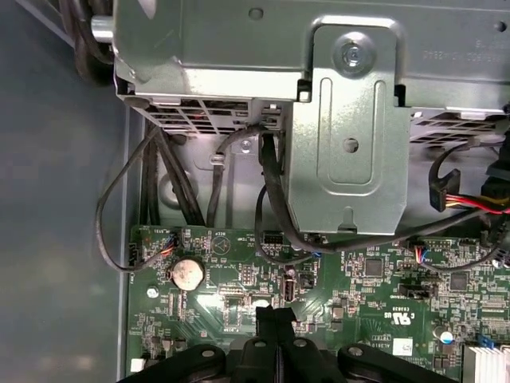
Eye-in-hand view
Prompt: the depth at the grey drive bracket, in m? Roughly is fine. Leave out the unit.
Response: 0.13

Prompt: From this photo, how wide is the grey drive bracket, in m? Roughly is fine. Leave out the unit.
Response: 0.05

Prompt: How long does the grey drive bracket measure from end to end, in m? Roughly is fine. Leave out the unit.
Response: 0.09

